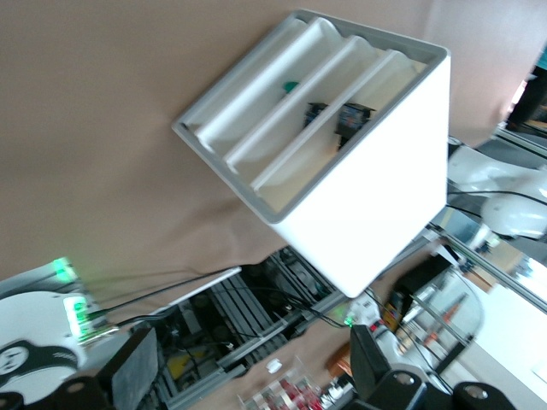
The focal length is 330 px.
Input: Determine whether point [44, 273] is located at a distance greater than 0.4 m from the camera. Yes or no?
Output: yes
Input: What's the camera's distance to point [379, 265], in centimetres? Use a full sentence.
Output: The estimated depth of point [379, 265] from the camera is 59 cm.
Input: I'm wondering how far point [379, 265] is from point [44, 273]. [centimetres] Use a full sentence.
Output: distance from point [44, 273] to point [379, 265] is roughly 57 cm
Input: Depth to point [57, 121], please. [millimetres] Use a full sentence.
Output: From where the picture was taken, point [57, 121] is about 432 mm away.
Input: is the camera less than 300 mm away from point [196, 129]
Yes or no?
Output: no
